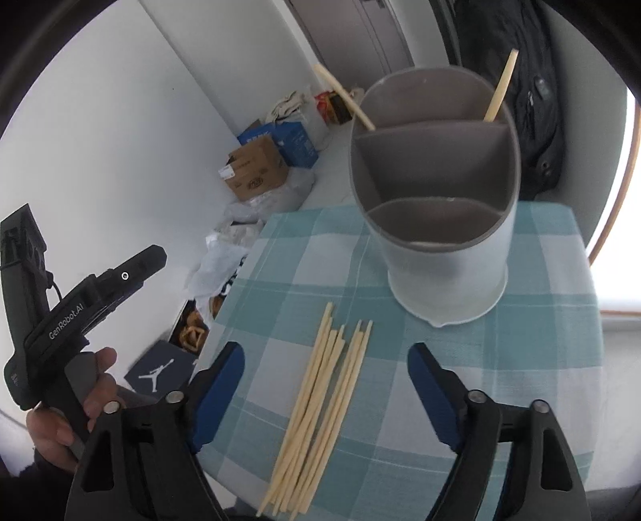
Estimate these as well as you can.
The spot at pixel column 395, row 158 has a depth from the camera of 15.3 cm.
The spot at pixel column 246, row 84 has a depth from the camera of 114.5 cm.
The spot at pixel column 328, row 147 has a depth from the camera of 143.3 cm.
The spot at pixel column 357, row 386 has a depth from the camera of 19.5 cm.
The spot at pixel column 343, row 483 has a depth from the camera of 14.8 cm.
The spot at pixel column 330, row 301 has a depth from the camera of 25.8 cm.
